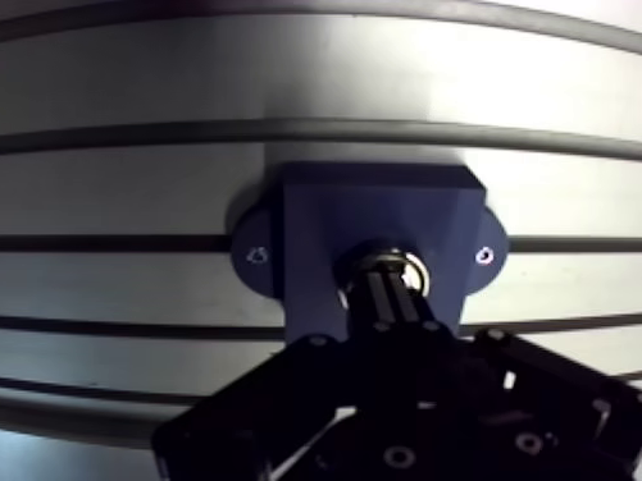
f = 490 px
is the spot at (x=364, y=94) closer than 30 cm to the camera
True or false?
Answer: true
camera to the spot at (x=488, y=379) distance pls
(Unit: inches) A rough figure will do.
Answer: 4 in
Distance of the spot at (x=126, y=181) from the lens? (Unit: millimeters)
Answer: 191 mm
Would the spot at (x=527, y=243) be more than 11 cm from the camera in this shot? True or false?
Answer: true
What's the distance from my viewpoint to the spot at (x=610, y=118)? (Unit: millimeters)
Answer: 185 mm
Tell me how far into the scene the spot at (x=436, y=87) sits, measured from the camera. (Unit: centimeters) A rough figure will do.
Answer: 18 cm
